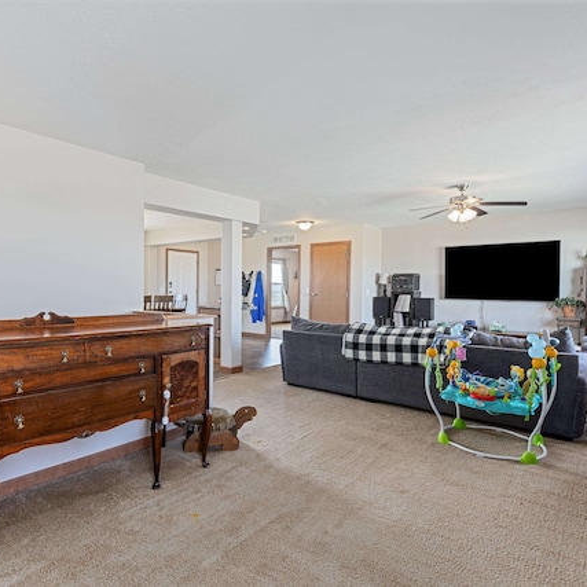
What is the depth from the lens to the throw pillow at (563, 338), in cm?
335.0
